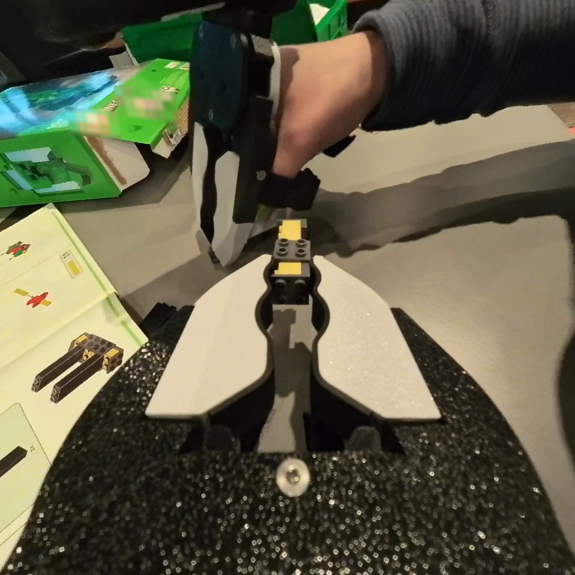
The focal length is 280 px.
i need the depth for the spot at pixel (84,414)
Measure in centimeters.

6.4 cm.

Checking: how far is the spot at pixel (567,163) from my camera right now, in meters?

0.241 m.

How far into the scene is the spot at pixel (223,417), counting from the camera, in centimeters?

6.6 cm.

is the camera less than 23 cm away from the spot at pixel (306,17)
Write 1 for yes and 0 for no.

0

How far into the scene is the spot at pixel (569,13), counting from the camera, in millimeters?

144 mm.

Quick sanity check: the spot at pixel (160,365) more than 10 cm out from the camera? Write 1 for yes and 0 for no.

0

